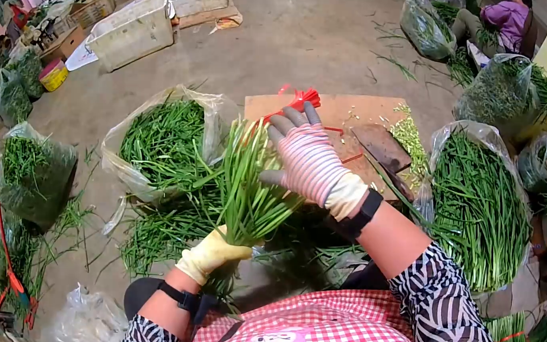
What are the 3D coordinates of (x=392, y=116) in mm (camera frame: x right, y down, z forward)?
(425, -198, 791)

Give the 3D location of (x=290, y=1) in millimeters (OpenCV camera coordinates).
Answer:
(174, -1637, 1958)

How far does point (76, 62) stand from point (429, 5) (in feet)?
10.836

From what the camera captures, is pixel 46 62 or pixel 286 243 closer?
pixel 286 243

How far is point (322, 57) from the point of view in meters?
1.429

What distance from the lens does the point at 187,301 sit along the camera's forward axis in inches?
15.57

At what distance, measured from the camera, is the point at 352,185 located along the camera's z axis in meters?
0.334

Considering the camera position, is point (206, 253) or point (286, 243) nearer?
point (206, 253)

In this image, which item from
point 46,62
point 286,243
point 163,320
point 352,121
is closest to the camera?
point 163,320

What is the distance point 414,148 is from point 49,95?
2.627 m

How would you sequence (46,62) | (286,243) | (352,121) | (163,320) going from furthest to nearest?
(46,62)
(286,243)
(352,121)
(163,320)

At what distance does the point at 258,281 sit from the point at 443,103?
1.548 meters

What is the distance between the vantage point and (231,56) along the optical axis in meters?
1.446

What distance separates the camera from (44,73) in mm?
1232

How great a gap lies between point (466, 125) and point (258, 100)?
0.778 m

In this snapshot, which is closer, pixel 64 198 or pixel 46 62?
pixel 64 198

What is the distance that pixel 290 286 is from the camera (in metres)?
0.848

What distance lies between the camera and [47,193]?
0.826 metres

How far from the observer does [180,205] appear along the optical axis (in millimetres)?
882

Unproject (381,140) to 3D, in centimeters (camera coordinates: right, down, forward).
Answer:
(34.2, -10.1, 72.3)

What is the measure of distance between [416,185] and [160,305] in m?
0.743

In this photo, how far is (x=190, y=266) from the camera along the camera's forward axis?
0.417 m

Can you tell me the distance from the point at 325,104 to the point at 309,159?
505 mm
